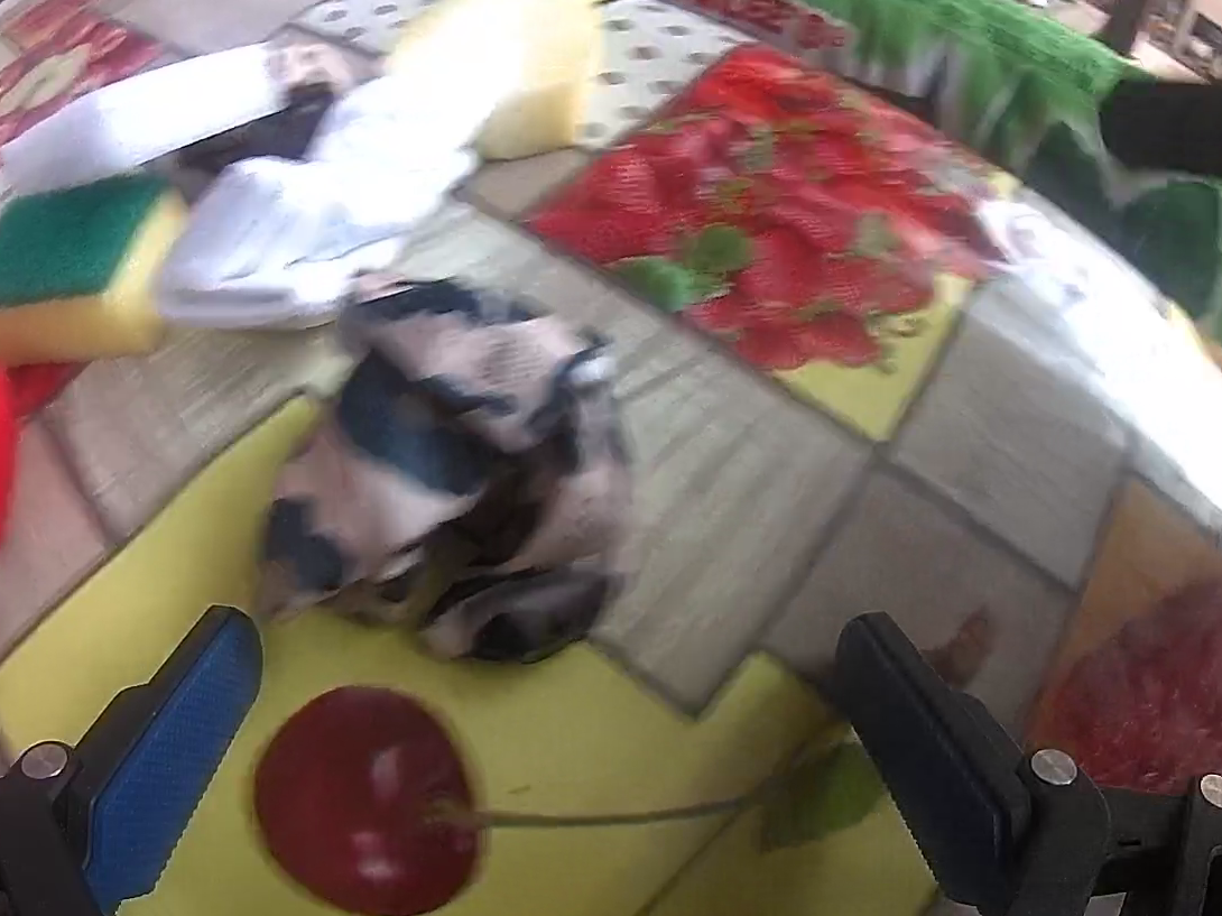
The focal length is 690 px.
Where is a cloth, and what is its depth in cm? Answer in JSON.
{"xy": [460, 491], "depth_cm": 9.8}
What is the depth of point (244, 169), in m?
0.119
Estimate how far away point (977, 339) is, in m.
0.146
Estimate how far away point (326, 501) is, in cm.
9.8
